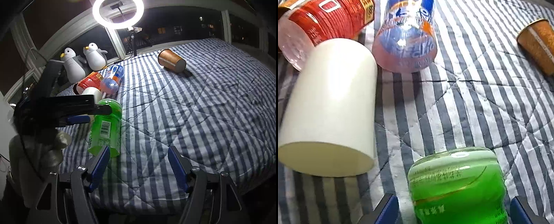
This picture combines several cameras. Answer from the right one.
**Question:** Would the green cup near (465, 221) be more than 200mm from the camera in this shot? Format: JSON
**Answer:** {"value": false}

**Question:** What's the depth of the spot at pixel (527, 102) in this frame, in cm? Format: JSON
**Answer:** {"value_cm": 21.9}

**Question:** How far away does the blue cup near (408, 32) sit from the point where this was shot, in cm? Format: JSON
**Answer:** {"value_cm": 17.3}

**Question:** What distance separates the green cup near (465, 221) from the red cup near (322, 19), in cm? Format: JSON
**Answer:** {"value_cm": 19.7}

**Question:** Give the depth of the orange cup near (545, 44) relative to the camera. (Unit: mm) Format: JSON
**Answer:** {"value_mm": 229}

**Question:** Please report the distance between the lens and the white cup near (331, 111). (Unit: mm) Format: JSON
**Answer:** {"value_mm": 104}

